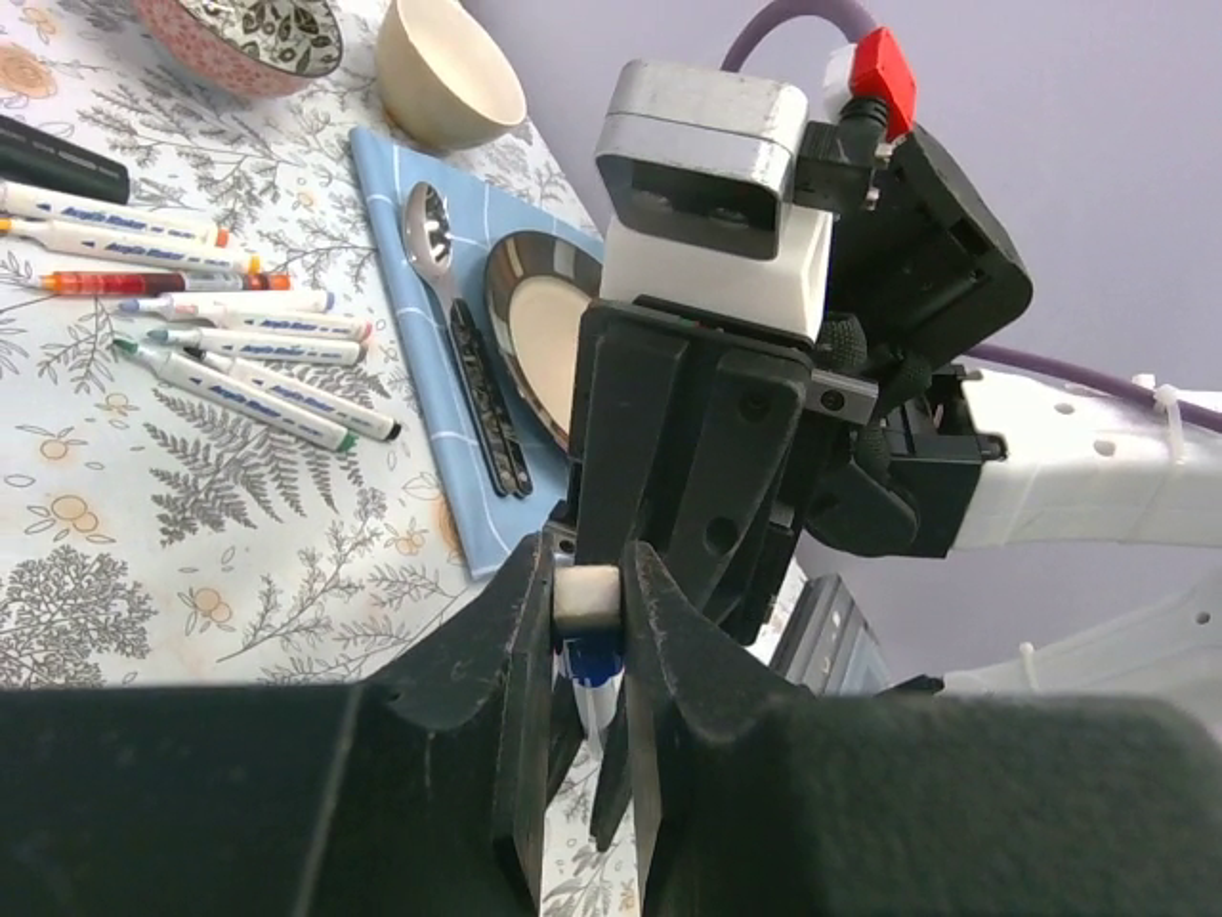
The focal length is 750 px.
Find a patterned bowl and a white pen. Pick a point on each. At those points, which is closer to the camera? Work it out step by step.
Patterned bowl: at (210, 33), depth ≈ 35.7 cm
White pen: at (172, 367), depth ≈ 32.2 cm
Compare the depths: 32.2 < 35.7
Answer: white pen
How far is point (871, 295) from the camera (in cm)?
24.0
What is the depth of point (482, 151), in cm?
62.2
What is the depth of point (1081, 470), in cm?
28.0
